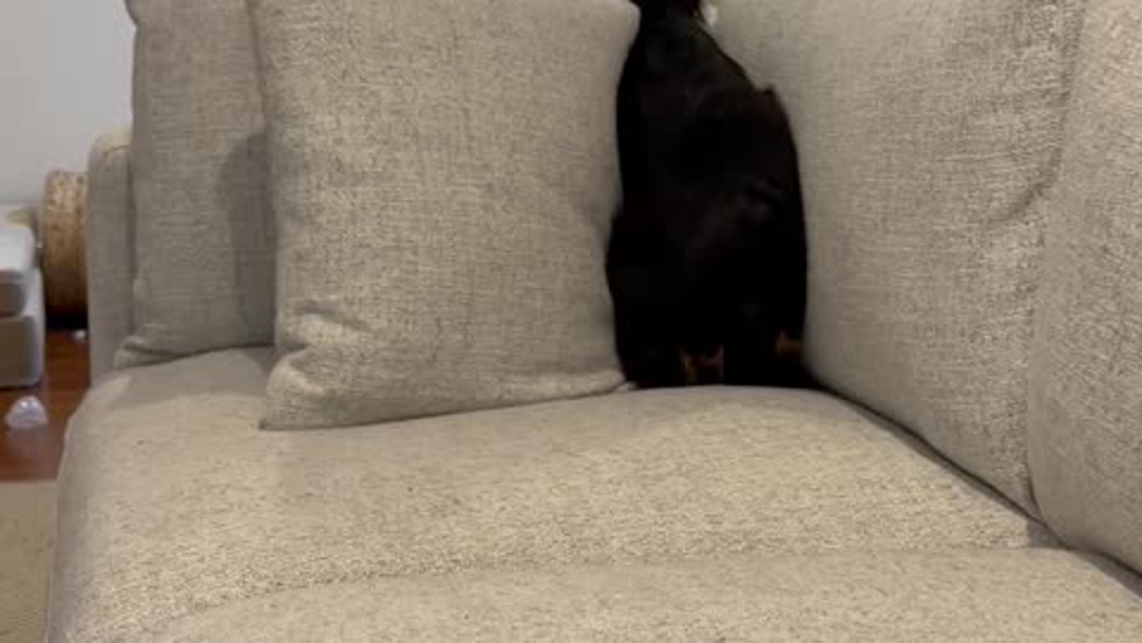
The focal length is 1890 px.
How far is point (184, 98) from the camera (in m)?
2.500
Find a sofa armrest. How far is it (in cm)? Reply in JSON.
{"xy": [110, 248], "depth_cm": 258.4}
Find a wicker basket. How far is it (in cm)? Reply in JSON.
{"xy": [65, 246], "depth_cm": 415.4}
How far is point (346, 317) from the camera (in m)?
2.246
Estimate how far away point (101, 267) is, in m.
2.593
